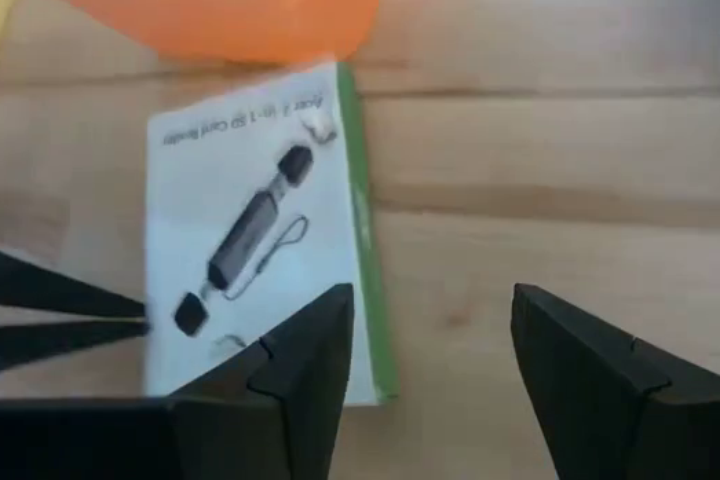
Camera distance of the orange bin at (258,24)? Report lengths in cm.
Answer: 15.7 centimetres
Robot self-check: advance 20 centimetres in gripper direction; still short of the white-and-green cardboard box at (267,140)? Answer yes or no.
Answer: No
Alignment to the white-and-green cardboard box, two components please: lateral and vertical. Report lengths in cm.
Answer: Left by 5.9 centimetres, up by 3.0 centimetres
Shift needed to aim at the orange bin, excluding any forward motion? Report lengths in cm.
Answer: Left by 6.0 centimetres, up by 7.0 centimetres
